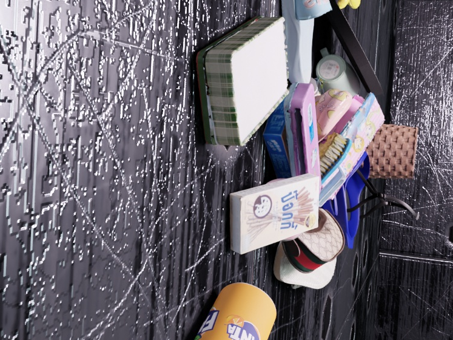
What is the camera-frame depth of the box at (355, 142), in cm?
108.6
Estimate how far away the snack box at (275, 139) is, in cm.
92.1
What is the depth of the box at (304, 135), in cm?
87.8
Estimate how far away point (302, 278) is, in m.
1.05
